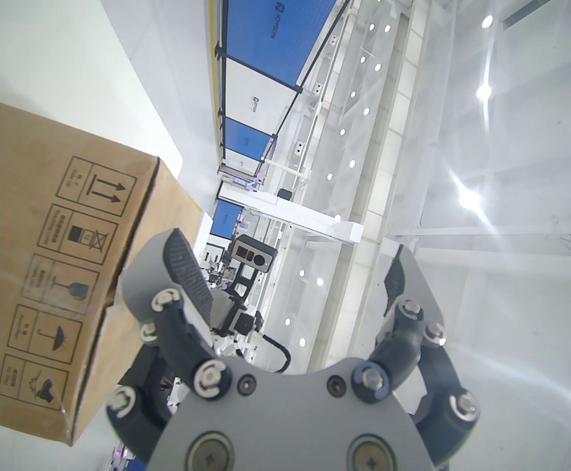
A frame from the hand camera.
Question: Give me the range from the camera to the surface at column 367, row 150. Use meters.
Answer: 5.815 meters, roughly.

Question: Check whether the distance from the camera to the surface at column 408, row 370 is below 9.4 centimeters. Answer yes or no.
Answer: Yes.

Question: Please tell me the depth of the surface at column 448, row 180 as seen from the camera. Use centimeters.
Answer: Somewhere near 421.4 centimeters.

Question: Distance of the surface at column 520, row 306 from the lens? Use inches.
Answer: It's roughly 109.0 inches from the lens.

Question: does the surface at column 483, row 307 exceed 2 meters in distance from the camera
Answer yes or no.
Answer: Yes.

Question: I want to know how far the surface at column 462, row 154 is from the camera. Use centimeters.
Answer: Close to 404.2 centimeters.

